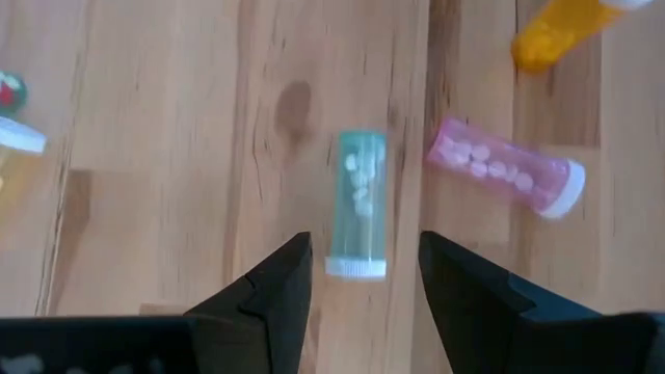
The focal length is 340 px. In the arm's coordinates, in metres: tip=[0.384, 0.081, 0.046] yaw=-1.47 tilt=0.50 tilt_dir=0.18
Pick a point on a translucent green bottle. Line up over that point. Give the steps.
Translucent green bottle: pixel (356, 259)
Where the gripper would land: (366, 241)
Gap right in the picture ≈ -0.004 m
Gap up in the picture ≈ -0.009 m
Picture right, in the arm's axes = (cos(yaw), sin(yaw)) = (cos(-1.47), sin(-1.47)) = (0.101, -0.995)
Picture up, in the arm's axes = (-sin(yaw), cos(yaw)) = (0.995, 0.101)
Move = gap right × picture right + gap up × picture up = -0.004 × (0.101, -0.995) + (-0.009) × (0.995, 0.101) = (-0.009, 0.003) m
New position = tip + move = (0.384, 0.081) + (-0.009, 0.003) = (0.375, 0.084) m
Distance to move = √((-0.009)² + 0.003²) = 0.009 m
Lined up already (within 0.02 m)? 0.009 < 0.02, so yes
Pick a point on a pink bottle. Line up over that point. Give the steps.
Pink bottle: pixel (538, 178)
Where the gripper would land: (366, 241)
Gap right in the picture ≈ 0.081 m
Gap up in the picture ≈ 0.029 m
Picture right, in the arm's axes = (cos(yaw), sin(yaw)) = (cos(-1.47), sin(-1.47)) = (0.101, -0.995)
Picture up, in the arm's axes = (-sin(yaw), cos(yaw)) = (0.995, 0.101)
Move = gap right × picture right + gap up × picture up = 0.081 × (0.101, -0.995) + 0.029 × (0.995, 0.101) = (0.037, -0.078) m
New position = tip + move = (0.384, 0.081) + (0.037, -0.078) = (0.421, 0.003) m
Distance to move = √(0.037² + (-0.078)²) = 0.086 m
Lined up already (within 0.02 m)? 0.086 ≥ 0.02, so no
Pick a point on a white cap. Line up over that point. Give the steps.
White cap: pixel (562, 206)
Where the gripper would land: (366, 241)
Gap right in the picture ≈ 0.082 m
Gap up in the picture ≈ 0.015 m
Picture right, in the arm's axes = (cos(yaw), sin(yaw)) = (cos(-1.47), sin(-1.47)) = (0.101, -0.995)
Picture up, in the arm's axes = (-sin(yaw), cos(yaw)) = (0.995, 0.101)
Move = gap right × picture right + gap up × picture up = 0.082 × (0.101, -0.995) + 0.015 × (0.995, 0.101) = (0.023, -0.080) m
New position = tip + move = (0.384, 0.081) + (0.023, -0.080) = (0.407, 0.001) m
Distance to move = √(0.023² + (-0.080)²) = 0.083 m
Lined up already (within 0.02 m)? 0.083 ≥ 0.02, so no
